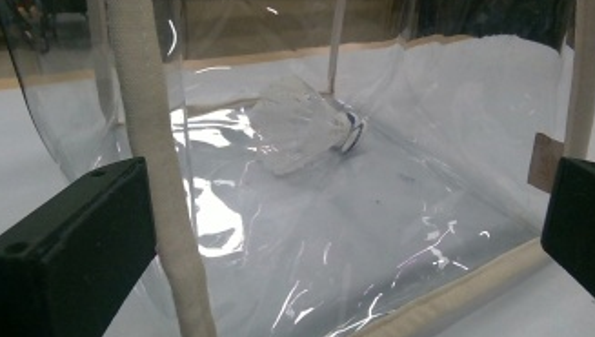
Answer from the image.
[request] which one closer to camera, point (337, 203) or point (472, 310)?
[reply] point (472, 310)
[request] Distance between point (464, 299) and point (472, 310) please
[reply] 0.6 cm
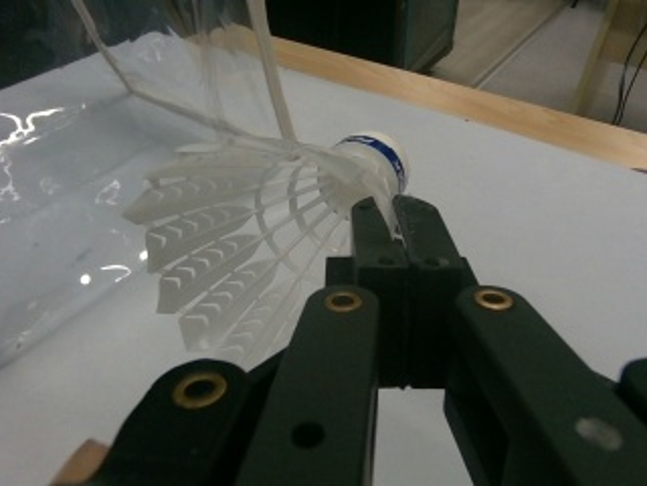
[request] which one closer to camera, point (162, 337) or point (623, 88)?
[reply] point (162, 337)
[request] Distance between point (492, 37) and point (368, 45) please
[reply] 115.1 cm
